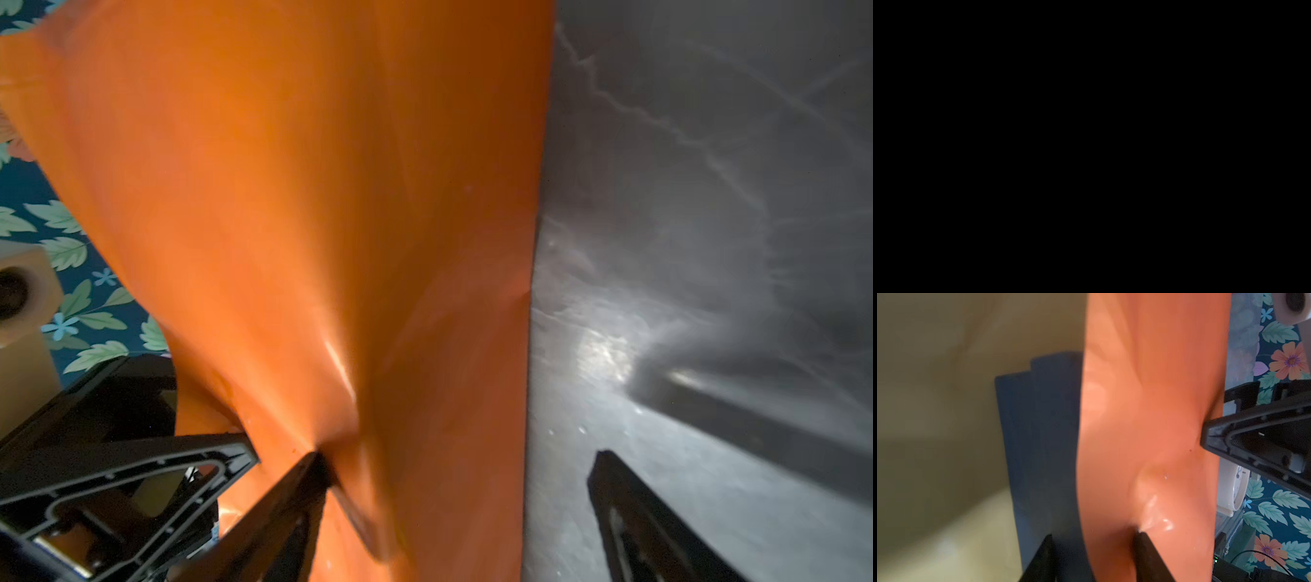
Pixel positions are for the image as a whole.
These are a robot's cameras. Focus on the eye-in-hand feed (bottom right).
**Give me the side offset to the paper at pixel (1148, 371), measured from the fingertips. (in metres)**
0.018 metres to the right

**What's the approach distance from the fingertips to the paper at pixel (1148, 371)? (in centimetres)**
about 0.9 centimetres

